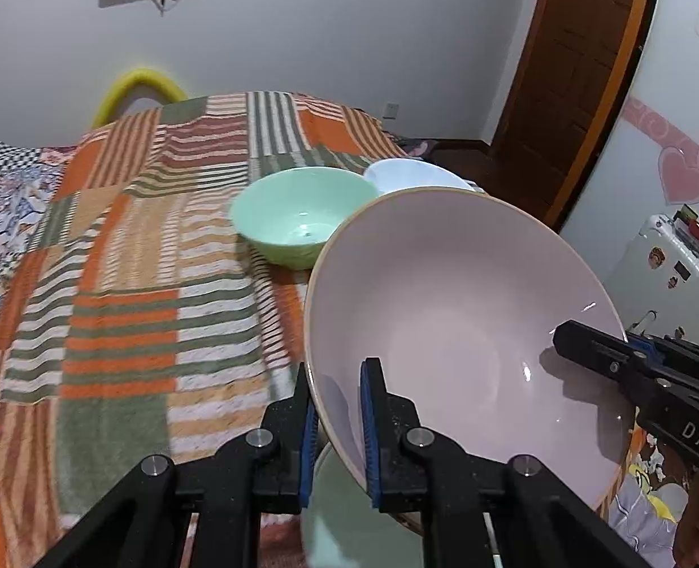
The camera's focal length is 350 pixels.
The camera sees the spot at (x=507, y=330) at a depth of 6.5 in.
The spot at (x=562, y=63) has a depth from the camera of 55.9 in.
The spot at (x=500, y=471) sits 2.7 in from the camera.
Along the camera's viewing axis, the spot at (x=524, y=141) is 73.4 in out.
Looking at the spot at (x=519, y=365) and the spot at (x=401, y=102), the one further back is the spot at (x=401, y=102).
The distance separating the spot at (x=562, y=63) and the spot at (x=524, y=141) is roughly 23.1 in.
